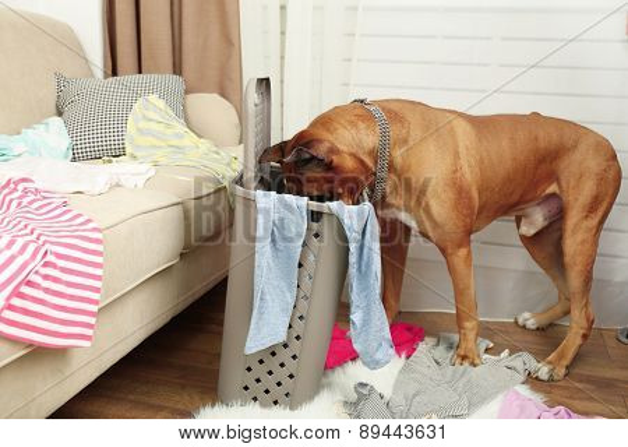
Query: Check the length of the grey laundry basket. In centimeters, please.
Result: around 82 cm
